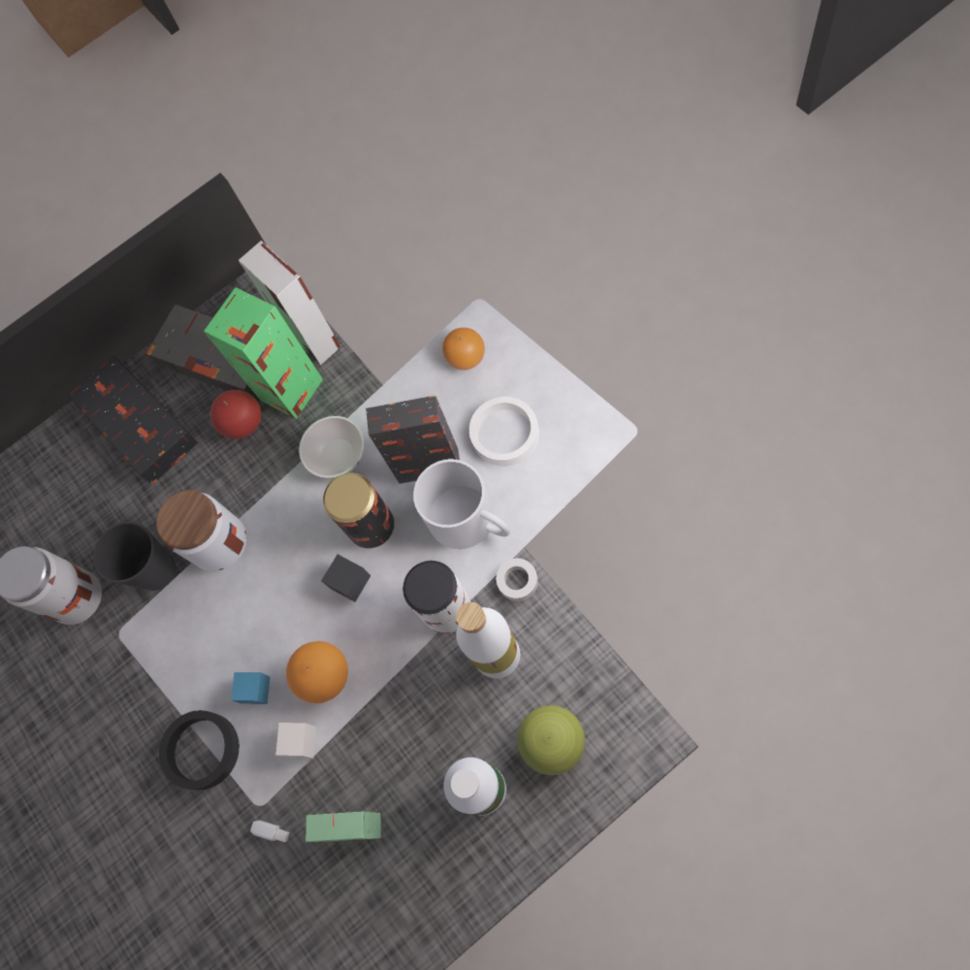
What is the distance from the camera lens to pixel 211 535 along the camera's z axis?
1.213 m

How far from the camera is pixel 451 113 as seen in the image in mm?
2700

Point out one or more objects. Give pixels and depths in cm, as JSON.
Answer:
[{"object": "box", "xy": [290, 301], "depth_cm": 123.8}]

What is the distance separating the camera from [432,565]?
1.132 metres

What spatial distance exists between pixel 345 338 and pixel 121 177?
0.916m

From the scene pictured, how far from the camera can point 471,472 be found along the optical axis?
121.4 cm

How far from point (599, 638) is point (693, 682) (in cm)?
95.8

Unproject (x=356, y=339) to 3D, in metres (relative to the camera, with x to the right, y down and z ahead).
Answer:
(-0.337, -0.383, 2.485)

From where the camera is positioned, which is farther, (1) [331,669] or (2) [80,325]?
(2) [80,325]

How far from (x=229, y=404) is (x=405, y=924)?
70.9cm

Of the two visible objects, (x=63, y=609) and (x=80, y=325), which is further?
(x=80, y=325)

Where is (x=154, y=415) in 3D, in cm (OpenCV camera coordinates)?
(-47.1, -9.9, 135.1)

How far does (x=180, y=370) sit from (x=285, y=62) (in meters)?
1.830

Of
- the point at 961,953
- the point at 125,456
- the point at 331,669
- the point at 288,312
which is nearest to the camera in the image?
the point at 331,669

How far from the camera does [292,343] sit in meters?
1.263

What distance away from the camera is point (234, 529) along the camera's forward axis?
49.66 inches

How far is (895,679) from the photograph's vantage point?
79.47 inches

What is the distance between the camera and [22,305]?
8.754 feet
